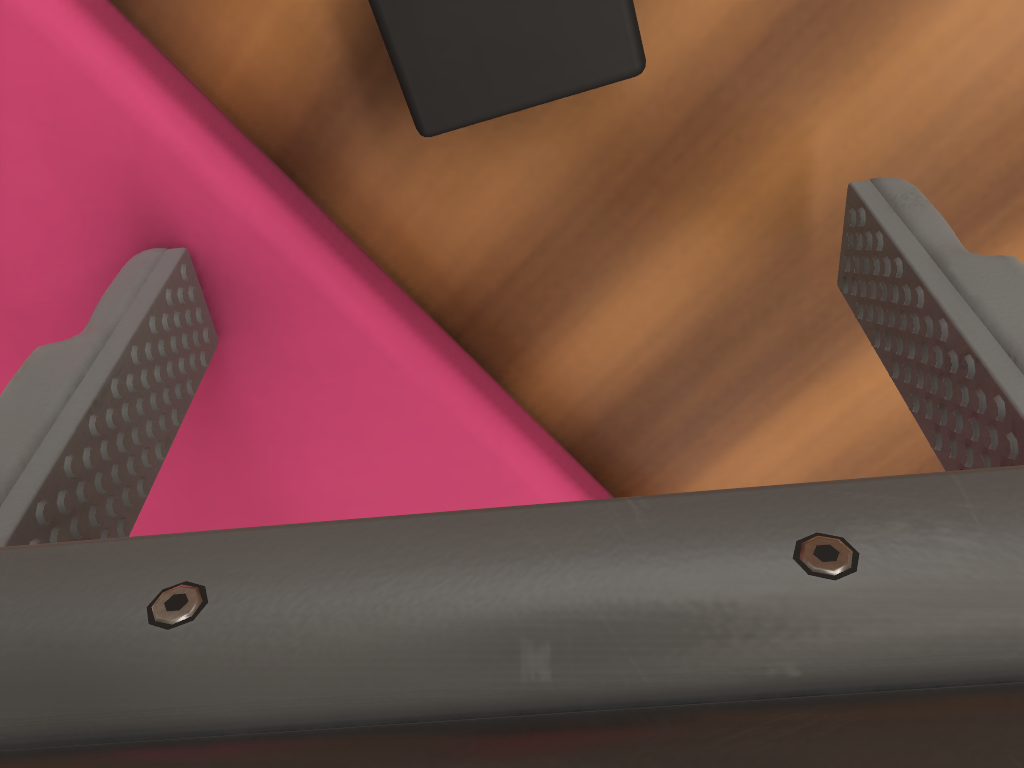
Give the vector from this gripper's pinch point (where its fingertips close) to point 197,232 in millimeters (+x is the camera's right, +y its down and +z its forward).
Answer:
(-54, -5, -4)

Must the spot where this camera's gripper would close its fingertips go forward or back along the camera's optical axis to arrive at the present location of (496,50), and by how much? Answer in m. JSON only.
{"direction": "back", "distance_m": 0.020}

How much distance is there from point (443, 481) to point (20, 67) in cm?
10.3

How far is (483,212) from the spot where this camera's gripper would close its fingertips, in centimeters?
1.8

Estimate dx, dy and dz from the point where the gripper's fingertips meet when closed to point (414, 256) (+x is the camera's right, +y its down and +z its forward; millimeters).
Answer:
(-20, -4, 18)

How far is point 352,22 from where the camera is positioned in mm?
156

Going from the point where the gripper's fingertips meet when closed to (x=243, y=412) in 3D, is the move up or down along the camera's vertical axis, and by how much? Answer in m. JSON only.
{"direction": "down", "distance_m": 0.026}

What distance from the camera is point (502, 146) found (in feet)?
0.551

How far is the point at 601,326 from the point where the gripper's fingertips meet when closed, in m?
0.033

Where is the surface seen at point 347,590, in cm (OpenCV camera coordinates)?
(-1.3, 1.6, 7.3)

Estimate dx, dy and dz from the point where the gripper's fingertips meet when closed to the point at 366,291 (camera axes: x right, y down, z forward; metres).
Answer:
(-0.027, 0.004, 0.006)

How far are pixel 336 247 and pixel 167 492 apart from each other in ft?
0.219

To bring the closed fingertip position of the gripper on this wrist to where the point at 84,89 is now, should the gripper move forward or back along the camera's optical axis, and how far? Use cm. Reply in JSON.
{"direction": "back", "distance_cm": 1.8}

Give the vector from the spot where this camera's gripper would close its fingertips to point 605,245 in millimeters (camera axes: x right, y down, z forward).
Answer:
(17, -6, 17)

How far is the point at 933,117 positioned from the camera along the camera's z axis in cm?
16.4

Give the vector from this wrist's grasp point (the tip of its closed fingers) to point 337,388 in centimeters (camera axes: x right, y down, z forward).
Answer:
(-3.4, 2.1, 1.5)

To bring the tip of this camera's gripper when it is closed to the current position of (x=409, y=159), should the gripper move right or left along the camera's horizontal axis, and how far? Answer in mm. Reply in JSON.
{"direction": "left", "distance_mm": 19}

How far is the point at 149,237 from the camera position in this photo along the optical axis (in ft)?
0.522

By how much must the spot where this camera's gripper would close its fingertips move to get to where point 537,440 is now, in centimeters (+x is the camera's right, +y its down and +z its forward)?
(0.4, 3.2, 3.1)

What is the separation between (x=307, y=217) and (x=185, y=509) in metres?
0.072
